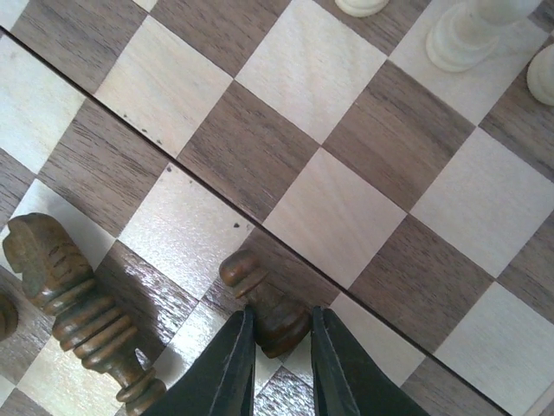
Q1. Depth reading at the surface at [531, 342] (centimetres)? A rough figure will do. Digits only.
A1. 9

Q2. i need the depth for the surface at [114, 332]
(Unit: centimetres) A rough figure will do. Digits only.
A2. 9

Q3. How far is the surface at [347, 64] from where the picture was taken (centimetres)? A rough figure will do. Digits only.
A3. 9

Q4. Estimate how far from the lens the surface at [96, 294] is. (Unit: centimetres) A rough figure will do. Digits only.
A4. 9

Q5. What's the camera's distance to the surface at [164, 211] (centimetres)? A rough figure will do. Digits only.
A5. 10

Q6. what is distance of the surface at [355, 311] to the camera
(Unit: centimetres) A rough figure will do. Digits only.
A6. 10

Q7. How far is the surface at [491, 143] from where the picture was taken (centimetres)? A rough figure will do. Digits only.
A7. 9

